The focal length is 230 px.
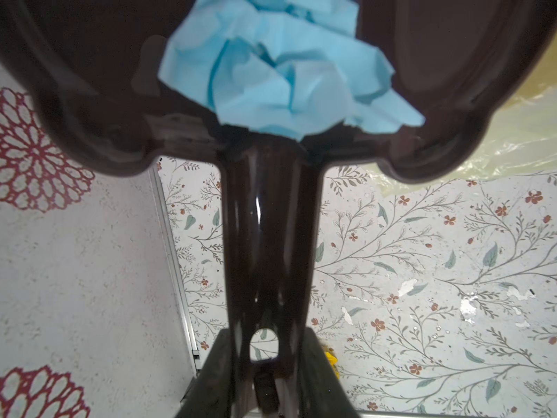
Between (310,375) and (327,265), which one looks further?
(327,265)

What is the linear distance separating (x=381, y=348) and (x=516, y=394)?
0.168 meters

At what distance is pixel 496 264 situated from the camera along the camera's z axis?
1.089 feet

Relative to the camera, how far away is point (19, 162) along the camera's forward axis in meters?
0.310

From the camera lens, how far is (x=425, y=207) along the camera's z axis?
34.8cm

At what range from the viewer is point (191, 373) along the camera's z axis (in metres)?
0.538

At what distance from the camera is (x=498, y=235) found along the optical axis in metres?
0.329

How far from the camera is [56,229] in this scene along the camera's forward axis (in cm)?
33.9

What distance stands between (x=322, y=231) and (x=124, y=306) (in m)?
0.380

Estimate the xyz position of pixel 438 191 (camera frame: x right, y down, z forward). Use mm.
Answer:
(224, -23, 342)

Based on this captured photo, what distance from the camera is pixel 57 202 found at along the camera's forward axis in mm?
346

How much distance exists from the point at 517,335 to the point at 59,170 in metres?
0.706

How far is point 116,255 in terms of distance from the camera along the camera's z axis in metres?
0.421

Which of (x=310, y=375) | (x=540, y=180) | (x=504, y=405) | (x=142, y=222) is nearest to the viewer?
(x=310, y=375)

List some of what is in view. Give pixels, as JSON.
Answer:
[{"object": "brown plastic dustpan", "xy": [96, 108]}]

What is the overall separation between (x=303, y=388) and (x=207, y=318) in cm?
45.4

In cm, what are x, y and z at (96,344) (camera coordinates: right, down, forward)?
(-29.4, 20.5, 36.2)

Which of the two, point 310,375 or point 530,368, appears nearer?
point 310,375
